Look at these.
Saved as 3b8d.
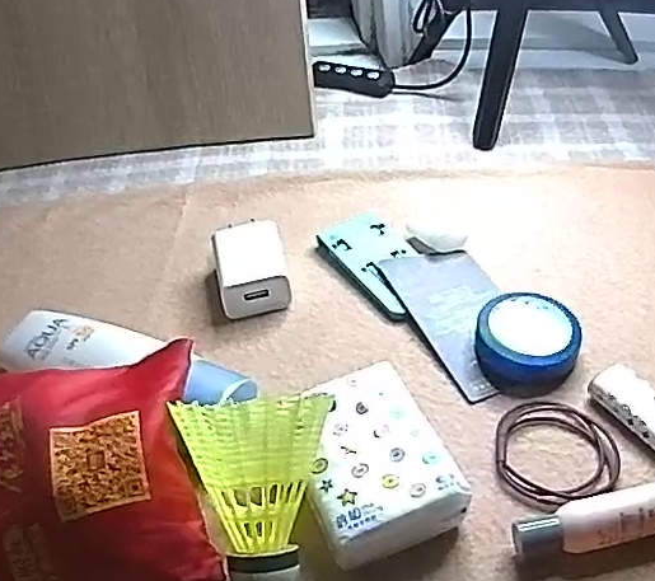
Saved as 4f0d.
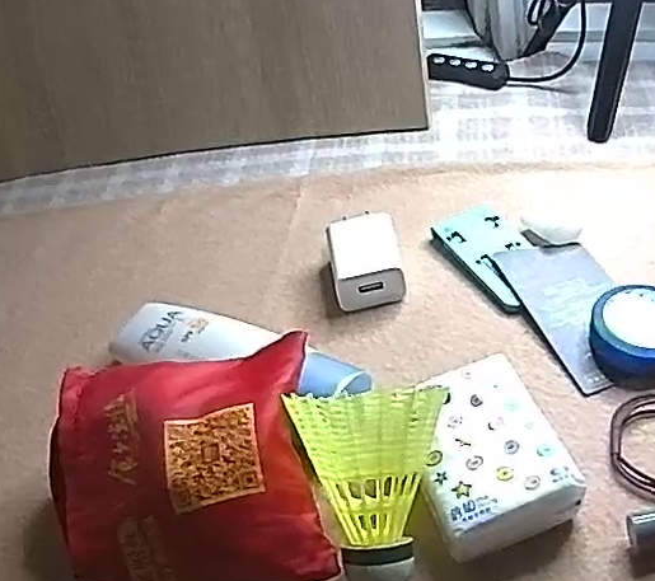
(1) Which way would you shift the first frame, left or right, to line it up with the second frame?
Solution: right
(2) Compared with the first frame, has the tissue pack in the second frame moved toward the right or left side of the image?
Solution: right
